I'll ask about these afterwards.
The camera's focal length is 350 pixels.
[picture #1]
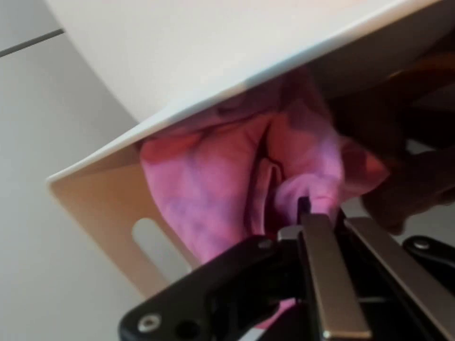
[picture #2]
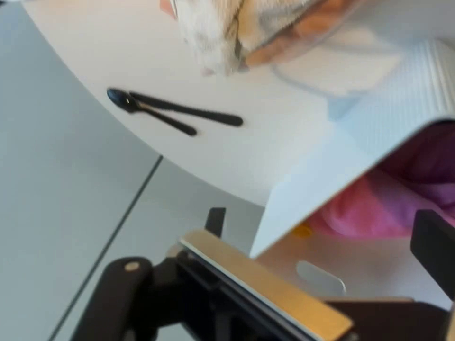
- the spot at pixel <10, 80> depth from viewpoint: 124.4 cm.
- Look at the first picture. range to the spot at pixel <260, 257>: 10.8 cm.
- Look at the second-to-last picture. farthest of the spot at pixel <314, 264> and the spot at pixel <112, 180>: The spot at pixel <112, 180>.
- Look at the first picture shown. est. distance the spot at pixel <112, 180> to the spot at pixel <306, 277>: 32.6 cm.
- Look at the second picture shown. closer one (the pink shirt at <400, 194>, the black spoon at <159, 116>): The pink shirt.
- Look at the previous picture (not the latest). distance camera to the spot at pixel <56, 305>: 54.8 cm.
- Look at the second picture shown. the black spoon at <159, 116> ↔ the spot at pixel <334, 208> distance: 32.0 cm.
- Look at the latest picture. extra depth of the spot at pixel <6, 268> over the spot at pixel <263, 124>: 30.6 cm.
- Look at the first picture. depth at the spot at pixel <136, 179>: 41.0 cm.
